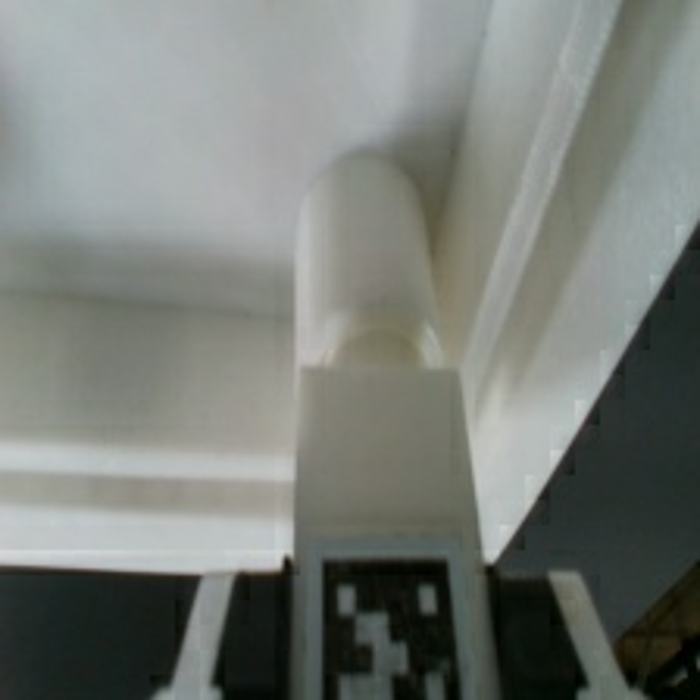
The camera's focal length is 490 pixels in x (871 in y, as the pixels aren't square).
Next: the surface at x=529, y=467 or the surface at x=576, y=123, which is closer to the camera? Answer in JSON. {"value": "surface at x=576, y=123"}
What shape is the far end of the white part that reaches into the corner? It is a cylinder.
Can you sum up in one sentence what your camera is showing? My gripper is around a white post with a black-and-white marker on it, and the post's far end is at the inner corner of a white panel with raised edges.
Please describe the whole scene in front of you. A white panel with raised edges fills most of the view, with a dark surface showing beyond it. A white post reaches into the panel's inner corner, and its near end, which carries a black-and-white square-patterned marker, sits between my gripper's fingers.
Camera-to-surface at x=160, y=235 range (inches)? Answer in JSON. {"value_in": 4.8}
